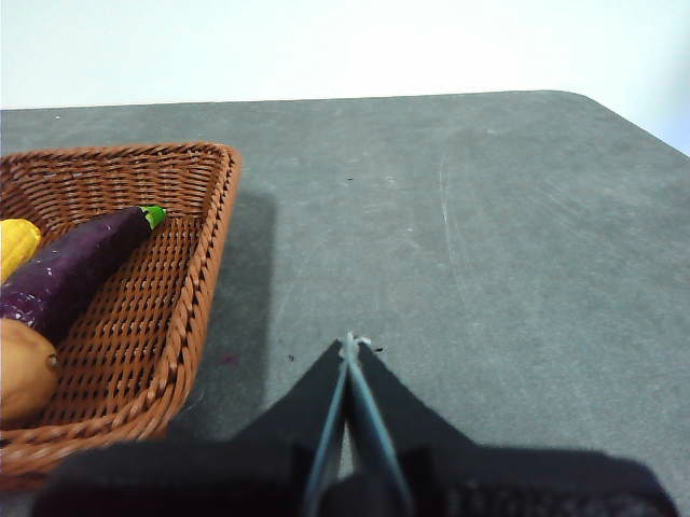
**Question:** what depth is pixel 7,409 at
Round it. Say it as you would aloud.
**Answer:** twenty centimetres

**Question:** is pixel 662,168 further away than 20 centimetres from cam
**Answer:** yes

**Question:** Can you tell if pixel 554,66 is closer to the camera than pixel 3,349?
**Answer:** no

